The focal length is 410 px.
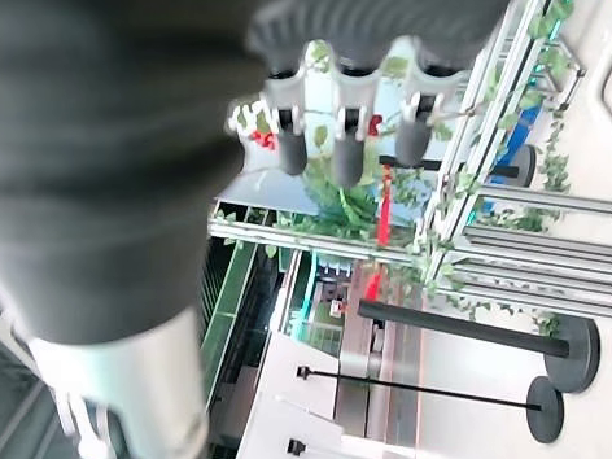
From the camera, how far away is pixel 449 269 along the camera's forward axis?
111.6cm

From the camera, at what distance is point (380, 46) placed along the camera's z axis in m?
0.080

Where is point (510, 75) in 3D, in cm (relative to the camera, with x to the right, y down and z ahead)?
(34.2, -25.6, 73.2)

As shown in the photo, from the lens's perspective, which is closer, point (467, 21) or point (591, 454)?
point (467, 21)

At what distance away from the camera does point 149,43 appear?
0.048 meters

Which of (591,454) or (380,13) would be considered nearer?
(380,13)

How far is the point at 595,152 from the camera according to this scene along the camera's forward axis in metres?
1.539

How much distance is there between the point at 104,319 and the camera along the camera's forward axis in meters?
0.063

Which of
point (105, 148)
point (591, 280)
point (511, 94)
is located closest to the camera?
point (105, 148)

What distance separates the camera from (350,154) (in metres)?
0.179

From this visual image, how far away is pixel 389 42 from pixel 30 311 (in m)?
0.077

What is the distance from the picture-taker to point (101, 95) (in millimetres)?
47

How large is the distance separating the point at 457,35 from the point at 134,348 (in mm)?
82

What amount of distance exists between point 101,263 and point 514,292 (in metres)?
1.244

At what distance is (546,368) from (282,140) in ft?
5.726

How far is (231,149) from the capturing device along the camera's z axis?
6.3cm

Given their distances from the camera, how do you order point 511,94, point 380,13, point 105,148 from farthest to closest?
1. point 511,94
2. point 380,13
3. point 105,148

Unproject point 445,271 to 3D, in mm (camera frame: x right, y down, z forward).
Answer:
(378, 116, 1124)

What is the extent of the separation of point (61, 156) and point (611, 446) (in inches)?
63.29

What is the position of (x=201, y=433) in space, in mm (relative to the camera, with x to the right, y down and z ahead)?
(-24, 47, 90)

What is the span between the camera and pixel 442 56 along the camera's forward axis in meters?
0.094

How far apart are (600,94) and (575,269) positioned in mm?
810

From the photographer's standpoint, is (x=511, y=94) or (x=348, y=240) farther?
(x=348, y=240)
